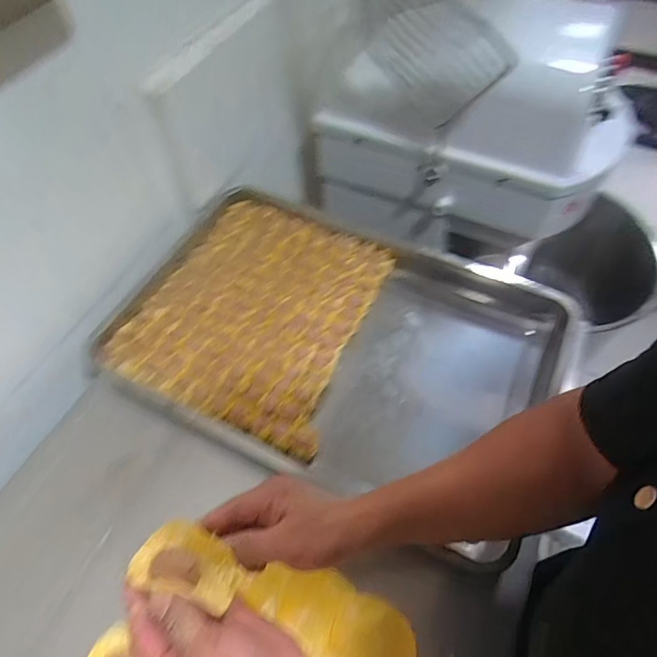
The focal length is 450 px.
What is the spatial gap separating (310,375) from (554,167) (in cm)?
63.2

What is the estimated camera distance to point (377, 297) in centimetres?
68.0

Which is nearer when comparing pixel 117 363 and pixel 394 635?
pixel 394 635

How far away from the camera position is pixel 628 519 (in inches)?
15.71

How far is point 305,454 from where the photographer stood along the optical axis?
546 millimetres

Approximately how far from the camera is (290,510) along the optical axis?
0.38 metres

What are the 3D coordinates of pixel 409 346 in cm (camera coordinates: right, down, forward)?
(11.6, 2.6, 65.2)

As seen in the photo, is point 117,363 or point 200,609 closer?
point 200,609

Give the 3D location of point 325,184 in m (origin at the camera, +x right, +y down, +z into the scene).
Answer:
(-0.006, -0.294, 0.921)

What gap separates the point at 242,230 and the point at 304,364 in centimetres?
25.9

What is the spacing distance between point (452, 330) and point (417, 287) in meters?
0.09

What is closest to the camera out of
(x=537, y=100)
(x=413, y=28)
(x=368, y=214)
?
(x=413, y=28)

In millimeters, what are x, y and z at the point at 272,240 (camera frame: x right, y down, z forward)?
(-89, -140, 718)

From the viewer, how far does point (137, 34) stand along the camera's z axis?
0.83m

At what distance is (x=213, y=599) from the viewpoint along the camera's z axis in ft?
1.16

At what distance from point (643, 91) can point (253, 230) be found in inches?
92.41

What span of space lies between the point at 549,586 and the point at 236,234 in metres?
0.61

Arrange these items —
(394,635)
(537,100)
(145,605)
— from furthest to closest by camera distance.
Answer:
(537,100) > (394,635) > (145,605)

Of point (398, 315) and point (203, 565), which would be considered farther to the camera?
point (398, 315)

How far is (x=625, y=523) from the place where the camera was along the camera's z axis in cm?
40.1

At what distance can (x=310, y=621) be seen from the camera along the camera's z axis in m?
0.47

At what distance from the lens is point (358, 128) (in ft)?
2.60

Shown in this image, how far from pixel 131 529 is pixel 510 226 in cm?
77.3
